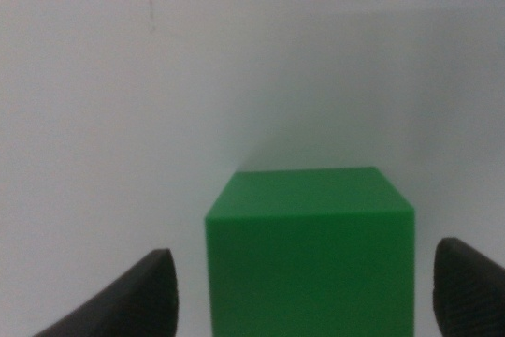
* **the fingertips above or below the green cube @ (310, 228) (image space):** below
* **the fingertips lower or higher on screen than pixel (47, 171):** lower
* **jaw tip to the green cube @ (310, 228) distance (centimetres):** 1.9
